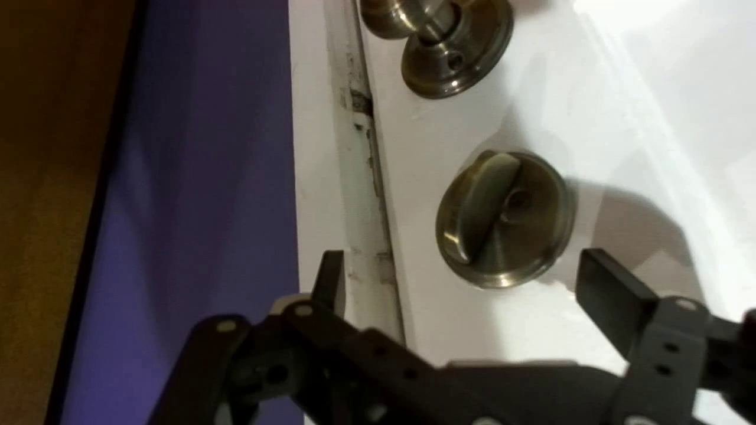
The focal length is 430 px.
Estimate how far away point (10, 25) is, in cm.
48.8
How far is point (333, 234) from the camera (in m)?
0.23
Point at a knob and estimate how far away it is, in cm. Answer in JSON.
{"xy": [458, 33], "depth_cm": 23.4}
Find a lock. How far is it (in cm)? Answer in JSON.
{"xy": [505, 217], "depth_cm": 19.2}
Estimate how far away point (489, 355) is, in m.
0.18
